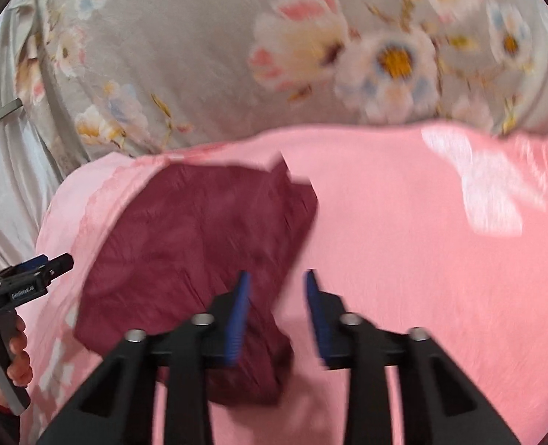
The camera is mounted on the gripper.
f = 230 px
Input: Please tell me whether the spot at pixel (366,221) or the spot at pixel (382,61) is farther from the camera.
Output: the spot at pixel (382,61)
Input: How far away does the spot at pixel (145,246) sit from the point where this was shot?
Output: 8.5 inches
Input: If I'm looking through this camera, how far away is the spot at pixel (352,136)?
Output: 15.1 inches
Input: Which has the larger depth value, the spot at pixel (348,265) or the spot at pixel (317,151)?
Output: the spot at pixel (317,151)
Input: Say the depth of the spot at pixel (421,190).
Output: 10.2 inches
